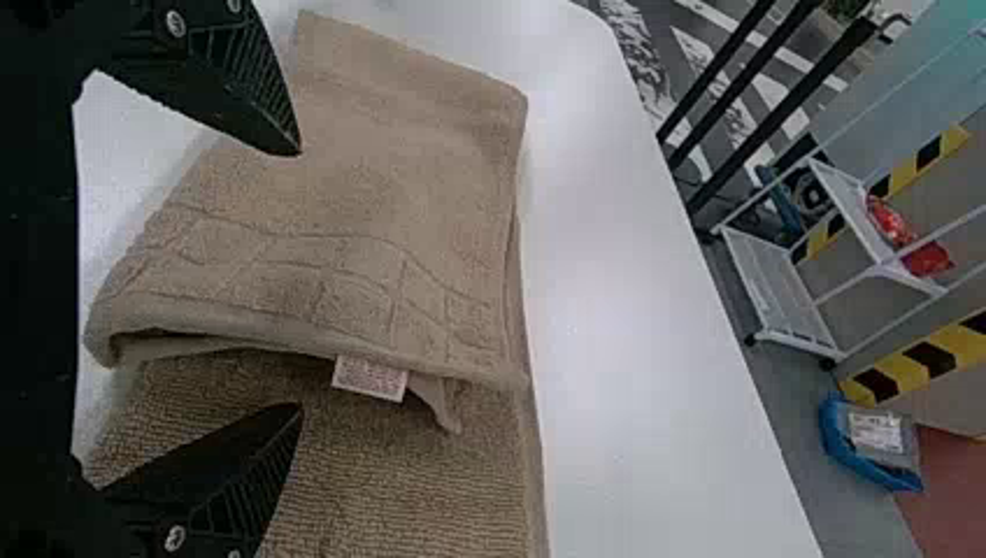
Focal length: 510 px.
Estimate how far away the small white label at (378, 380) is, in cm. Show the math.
True size ≈ 2.8 cm
Edges: (336, 370), (406, 387)
Size in pixels = sqrt((406 - 336)^2 + (387 - 370)^2) = 72 px
Depth = focal length * true size / size in pixels = 510 * 2.8 / 72 = 19.8 cm
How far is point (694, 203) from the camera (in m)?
2.15
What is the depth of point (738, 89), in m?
2.14
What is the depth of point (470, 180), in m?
0.32
